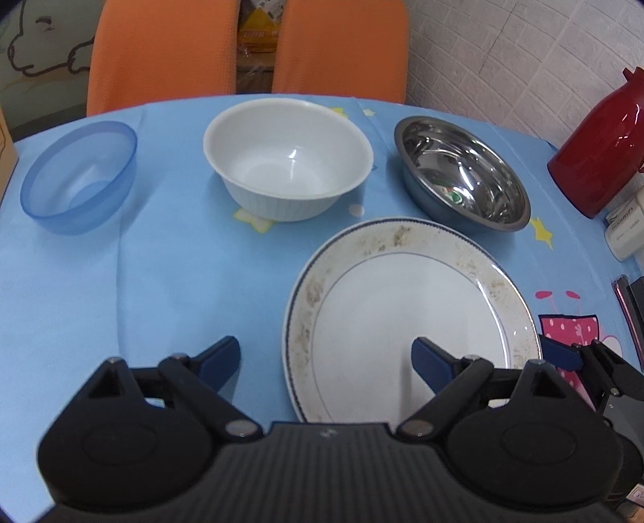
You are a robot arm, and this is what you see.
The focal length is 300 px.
Query: If I'm looking through this camera, how far away is the point at column 303, row 285? Use a full sentence.
Result: Looking through the camera, the point at column 303, row 285 is about 15.6cm away.
Query: What's the distance to the point at column 232, row 433 from the camera position? Use a full sentence.
Result: The camera's distance to the point at column 232, row 433 comes out to 5.7cm.
Query: How far into the scene is the point at column 143, row 240, counting from the camera? Use a full sentence.
Result: The point at column 143, row 240 lies at roughly 17.3cm from the camera.
Query: 30cm: is the point at column 154, row 75 farther than that from the camera?
Result: yes
